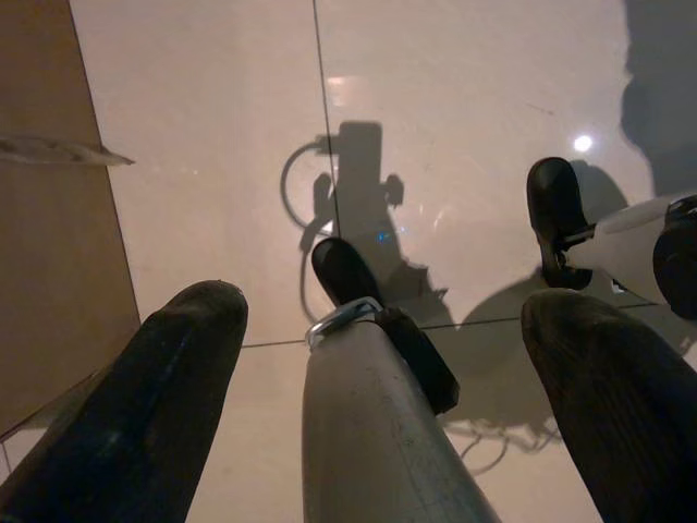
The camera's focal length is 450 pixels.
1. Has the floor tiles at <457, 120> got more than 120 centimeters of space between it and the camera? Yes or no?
no
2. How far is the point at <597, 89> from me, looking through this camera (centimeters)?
57.7 centimeters
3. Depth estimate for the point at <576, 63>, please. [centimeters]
57.0 centimeters
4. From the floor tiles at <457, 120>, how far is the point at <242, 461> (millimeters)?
593 millimeters
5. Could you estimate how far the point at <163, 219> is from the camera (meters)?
0.615 meters
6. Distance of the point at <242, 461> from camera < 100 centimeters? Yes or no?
yes
